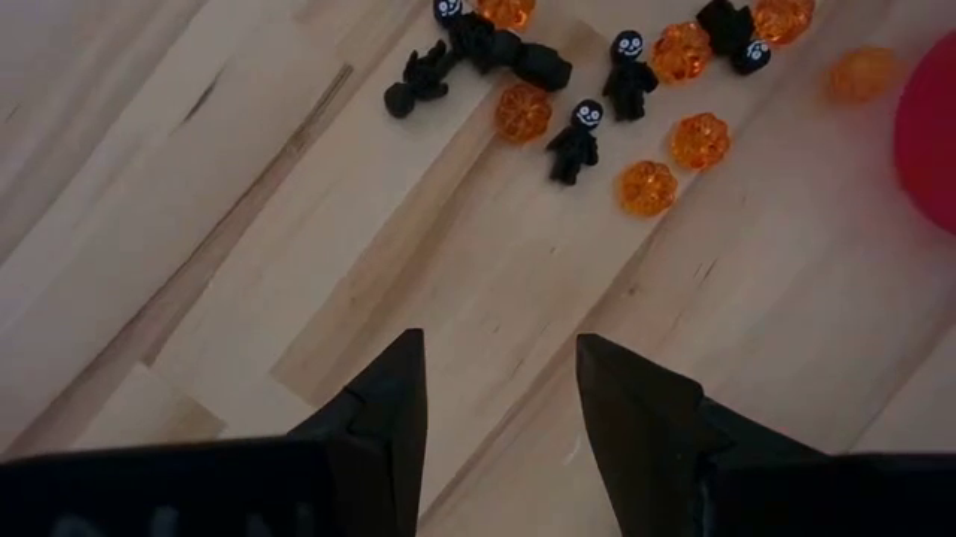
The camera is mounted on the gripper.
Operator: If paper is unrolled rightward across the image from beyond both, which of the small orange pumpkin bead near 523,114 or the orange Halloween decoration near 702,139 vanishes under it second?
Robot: The orange Halloween decoration
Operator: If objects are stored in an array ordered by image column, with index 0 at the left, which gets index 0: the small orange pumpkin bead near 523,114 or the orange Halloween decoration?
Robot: The small orange pumpkin bead
